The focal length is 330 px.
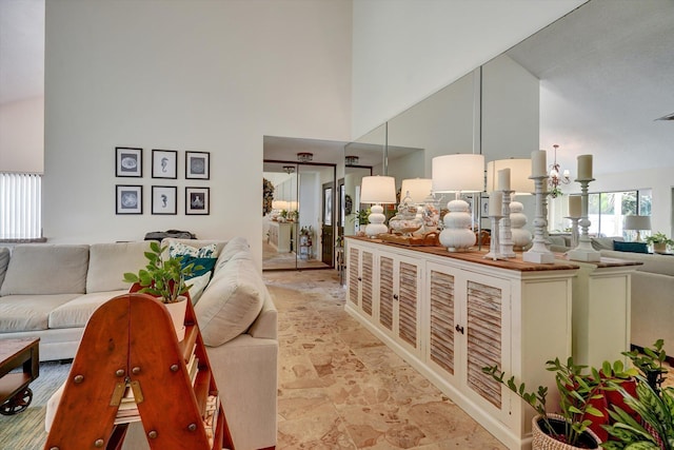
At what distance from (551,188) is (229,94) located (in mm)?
4480

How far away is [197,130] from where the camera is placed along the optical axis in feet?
16.0

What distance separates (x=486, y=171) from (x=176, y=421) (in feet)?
7.93

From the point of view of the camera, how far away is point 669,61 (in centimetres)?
149

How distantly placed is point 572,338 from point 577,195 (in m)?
0.76

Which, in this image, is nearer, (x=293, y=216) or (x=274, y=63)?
(x=274, y=63)

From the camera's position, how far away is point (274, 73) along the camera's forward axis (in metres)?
5.12

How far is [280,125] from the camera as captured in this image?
5.15 metres

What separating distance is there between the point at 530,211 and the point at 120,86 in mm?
5165

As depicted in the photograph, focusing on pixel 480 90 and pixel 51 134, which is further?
pixel 51 134

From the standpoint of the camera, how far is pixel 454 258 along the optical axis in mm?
2074

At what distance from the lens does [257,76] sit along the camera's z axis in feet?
16.6

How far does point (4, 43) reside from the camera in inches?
178

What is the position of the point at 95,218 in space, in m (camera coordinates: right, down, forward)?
(-3.29, -0.09, 4.54)

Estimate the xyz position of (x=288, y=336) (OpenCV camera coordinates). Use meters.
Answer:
(-0.47, 1.08, 3.22)

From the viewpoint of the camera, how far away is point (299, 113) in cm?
524

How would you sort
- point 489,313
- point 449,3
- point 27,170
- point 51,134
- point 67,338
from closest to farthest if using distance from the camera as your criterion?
point 489,313
point 67,338
point 449,3
point 51,134
point 27,170

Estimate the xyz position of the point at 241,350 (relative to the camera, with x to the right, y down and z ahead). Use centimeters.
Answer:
(-44, 57, 153)

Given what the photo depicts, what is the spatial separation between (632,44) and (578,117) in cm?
38

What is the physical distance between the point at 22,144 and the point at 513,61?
25.0ft

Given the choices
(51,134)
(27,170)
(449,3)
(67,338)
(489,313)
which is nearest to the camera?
(489,313)

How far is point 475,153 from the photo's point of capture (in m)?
2.68

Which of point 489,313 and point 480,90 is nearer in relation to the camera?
point 489,313
